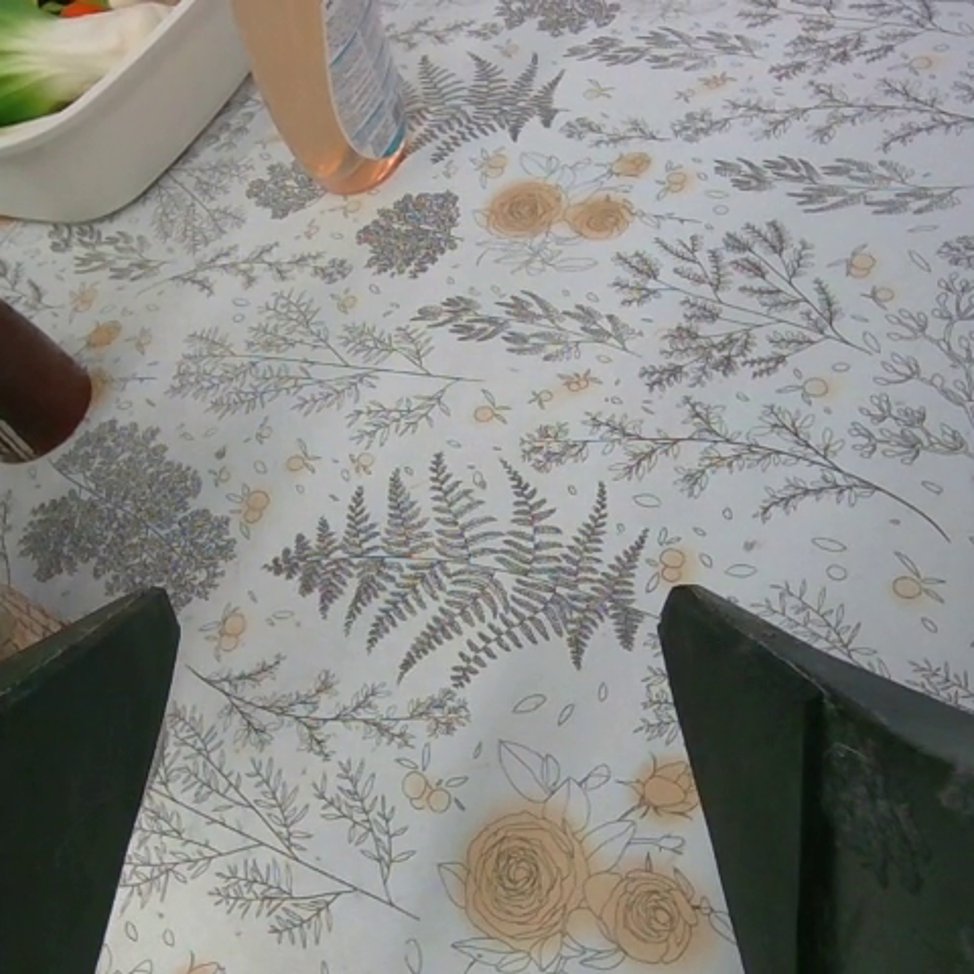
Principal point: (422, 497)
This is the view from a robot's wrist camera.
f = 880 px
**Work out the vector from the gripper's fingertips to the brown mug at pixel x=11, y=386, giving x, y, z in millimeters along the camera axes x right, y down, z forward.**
(-197, -71, 272)

